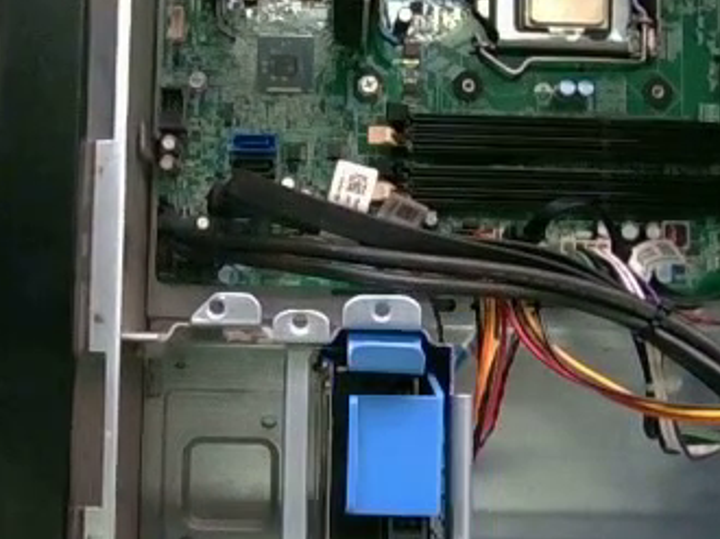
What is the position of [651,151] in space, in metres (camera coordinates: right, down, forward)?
(0.112, -0.045, 0.335)

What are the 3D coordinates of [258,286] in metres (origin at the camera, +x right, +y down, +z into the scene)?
(-0.038, 0.007, 0.326)

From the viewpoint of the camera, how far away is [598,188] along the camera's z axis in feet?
1.09

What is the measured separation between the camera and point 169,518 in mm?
331

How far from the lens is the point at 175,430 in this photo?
0.34 metres

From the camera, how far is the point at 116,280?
17.8 cm

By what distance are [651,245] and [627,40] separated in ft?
0.27

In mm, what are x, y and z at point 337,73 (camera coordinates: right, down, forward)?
(-9, -76, 337)

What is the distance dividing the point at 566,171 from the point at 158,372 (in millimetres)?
176

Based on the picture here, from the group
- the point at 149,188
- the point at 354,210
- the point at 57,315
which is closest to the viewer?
the point at 57,315

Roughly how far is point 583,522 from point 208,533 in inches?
5.86

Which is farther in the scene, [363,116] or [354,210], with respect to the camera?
[363,116]

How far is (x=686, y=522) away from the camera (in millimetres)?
345

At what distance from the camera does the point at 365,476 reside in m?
0.19

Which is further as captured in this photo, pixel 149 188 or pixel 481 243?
pixel 149 188

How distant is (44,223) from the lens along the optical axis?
0.564ft

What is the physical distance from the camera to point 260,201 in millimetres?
269

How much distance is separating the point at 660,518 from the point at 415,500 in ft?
0.65

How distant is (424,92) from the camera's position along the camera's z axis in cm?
33.8

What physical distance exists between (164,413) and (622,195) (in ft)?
0.64

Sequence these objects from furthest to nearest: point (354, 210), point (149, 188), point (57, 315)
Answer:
point (149, 188) → point (354, 210) → point (57, 315)

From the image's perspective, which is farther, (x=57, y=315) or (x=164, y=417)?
(x=164, y=417)

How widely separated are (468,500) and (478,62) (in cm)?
19.7
